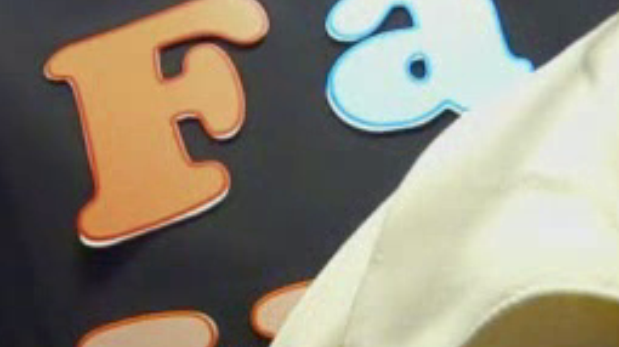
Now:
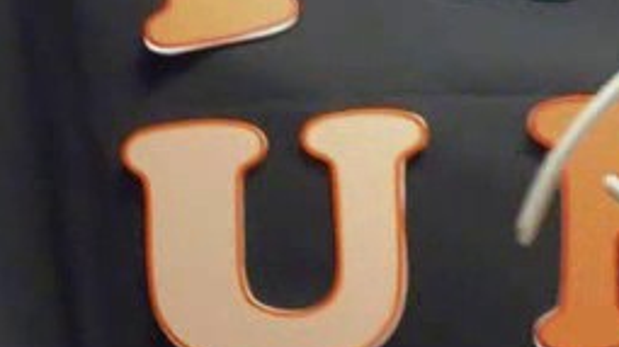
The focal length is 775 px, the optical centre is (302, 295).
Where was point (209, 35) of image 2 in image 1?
[143, 221]
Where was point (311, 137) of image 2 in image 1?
[260, 316]
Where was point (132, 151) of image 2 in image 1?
out of view
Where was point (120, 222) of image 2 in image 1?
out of view
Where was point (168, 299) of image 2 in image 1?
out of view
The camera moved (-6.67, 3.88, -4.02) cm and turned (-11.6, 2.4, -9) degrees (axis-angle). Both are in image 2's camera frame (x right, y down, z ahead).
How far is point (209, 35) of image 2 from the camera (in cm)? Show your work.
Match in image 1: (143, 221)
Lens distortion: too large to triangulate
Depth by eye ~ 78.7 cm
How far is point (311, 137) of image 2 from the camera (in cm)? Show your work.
Match in image 1: (260, 316)
Lens distortion: too large to triangulate
Depth by eye ~ 77.1 cm
